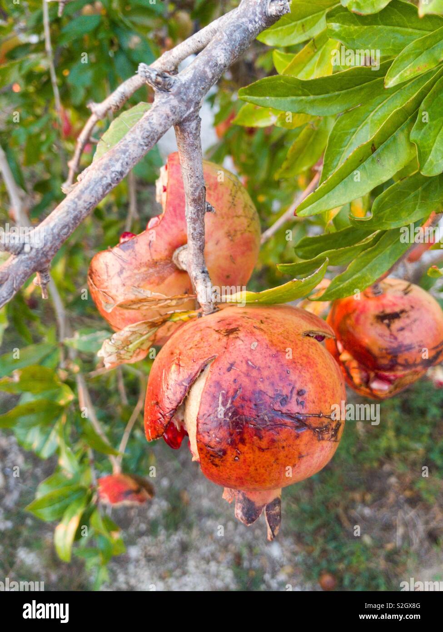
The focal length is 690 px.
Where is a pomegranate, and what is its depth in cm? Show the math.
Location: (249, 402)
Opposite edges: (221, 311), (277, 531)
Size in pixels = √((277 − 221)² + (531 − 311)²) = 227 px
Actual size ≈ 9.8 cm
Distance from the camera = focal length × actual size / size in pixels = 690 × 9.8 / 227 = 29.8 cm
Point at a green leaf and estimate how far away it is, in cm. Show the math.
Location: (316, 91)
Opposite edges: (241, 97), (382, 84)
Size in pixels = √((382 − 241)² + (97 − 84)²) = 142 px
Actual size ≈ 6.9 cm
Distance from the camera = focal length × actual size / size in pixels = 690 × 6.9 / 142 = 33.5 cm
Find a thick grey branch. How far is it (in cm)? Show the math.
Location: (194, 207)
Opposite edges: (188, 120), (203, 313)
Size in pixels = √((203 − 188)² + (313 − 120)²) = 194 px
Actual size ≈ 8.2 cm
Distance from the camera = focal length × actual size / size in pixels = 690 × 8.2 / 194 = 29.2 cm
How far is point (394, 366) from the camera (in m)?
0.42
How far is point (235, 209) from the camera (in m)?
0.38
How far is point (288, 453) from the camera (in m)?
0.30
